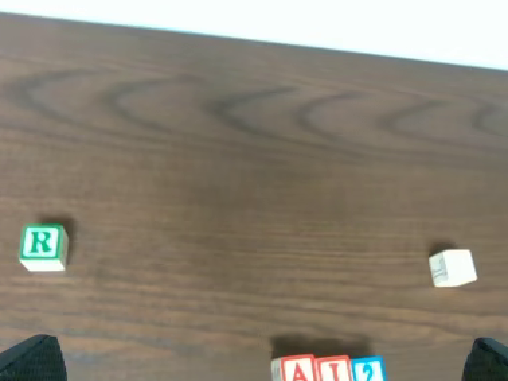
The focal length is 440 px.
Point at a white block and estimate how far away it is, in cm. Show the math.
Location: (452, 264)
Opposite edges: (432, 272), (473, 264)
Apparent size = sqrt((473 - 432)^2 + (272 - 264)^2) = 42 px
Physical size: about 3.9 cm
Distance = focal length * physical size / apparent size = 440 * 3.9 / 42 = 40.9 cm
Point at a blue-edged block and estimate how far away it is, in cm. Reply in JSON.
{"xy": [368, 366], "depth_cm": 36.6}
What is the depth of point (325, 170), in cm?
46.5
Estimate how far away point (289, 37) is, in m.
0.525
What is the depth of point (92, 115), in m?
0.426
